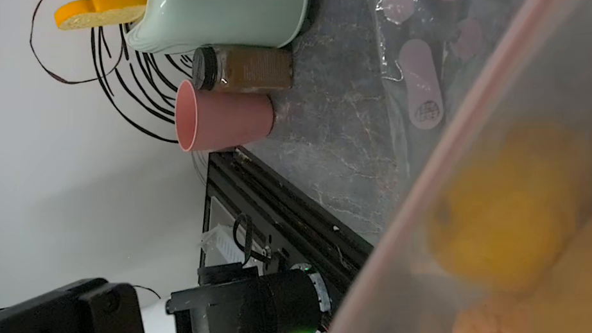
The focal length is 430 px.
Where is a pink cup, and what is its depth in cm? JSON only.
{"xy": [221, 119], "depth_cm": 47.6}
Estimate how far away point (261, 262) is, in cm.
55.7
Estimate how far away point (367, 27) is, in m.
0.38
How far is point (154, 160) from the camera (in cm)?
66.3
